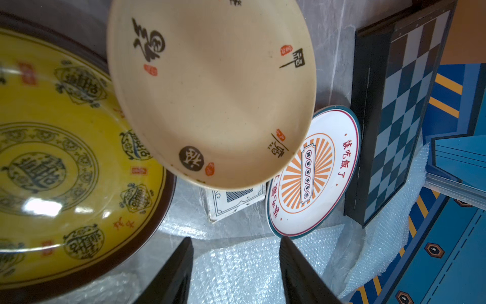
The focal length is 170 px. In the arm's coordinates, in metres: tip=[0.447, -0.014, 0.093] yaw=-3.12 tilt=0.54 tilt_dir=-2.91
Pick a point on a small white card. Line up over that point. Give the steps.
Small white card: pixel (223, 203)
Spot straight below the gripper: (203, 192)
Error right in the picture ≈ 0.018 m
Error up in the picture ≈ -0.015 m
Picture right, in the arm's axes = (cos(yaw), sin(yaw)) = (cos(-3.12), sin(-3.12)) = (-1.000, -0.022)
Picture up, in the arm's axes = (-sin(yaw), cos(yaw)) = (0.022, -1.000)
Move = error right × picture right + error up × picture up = 0.018 × (-1.000, -0.022) + (-0.015) × (0.022, -1.000) = (-0.018, 0.015) m
Target = tip + move = (0.447, -0.014) + (-0.018, 0.015) = (0.429, 0.001) m
Length of the move = √((-0.018)² + 0.015²) = 0.023 m
Lined up to begin with (within 0.02 m)? 0.023 ≥ 0.02, so no
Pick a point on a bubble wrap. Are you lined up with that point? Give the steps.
Bubble wrap: pixel (237, 274)
Spot straight below the gripper: (203, 192)
Error right in the picture ≈ 0.044 m
Error up in the picture ≈ -0.151 m
Picture right, in the arm's axes = (cos(yaw), sin(yaw)) = (cos(-3.12), sin(-3.12)) = (-1.000, -0.022)
Picture up, in the arm's axes = (-sin(yaw), cos(yaw)) = (0.022, -1.000)
Move = error right × picture right + error up × picture up = 0.044 × (-1.000, -0.022) + (-0.151) × (0.022, -1.000) = (-0.047, 0.150) m
Target = tip + move = (0.447, -0.014) + (-0.047, 0.150) = (0.400, 0.136) m
Length of the move = √((-0.047)² + 0.150²) = 0.157 m
Lined up (within 0.02 m)? 0.157 ≥ 0.02, so no
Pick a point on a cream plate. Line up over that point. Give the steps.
Cream plate: pixel (211, 64)
Spot straight below the gripper: (203, 192)
Error right in the picture ≈ 0.018 m
Error up in the picture ≈ 0.092 m
Picture right, in the arm's axes = (cos(yaw), sin(yaw)) = (cos(-3.12), sin(-3.12)) = (-1.000, -0.022)
Picture up, in the arm's axes = (-sin(yaw), cos(yaw)) = (0.022, -1.000)
Move = error right × picture right + error up × picture up = 0.018 × (-1.000, -0.022) + 0.092 × (0.022, -1.000) = (-0.016, -0.092) m
Target = tip + move = (0.447, -0.014) + (-0.016, -0.092) = (0.431, -0.106) m
Length of the move = √((-0.016)² + (-0.092)²) = 0.093 m
Lined up to begin with (within 0.02 m)? 0.093 ≥ 0.02, so no
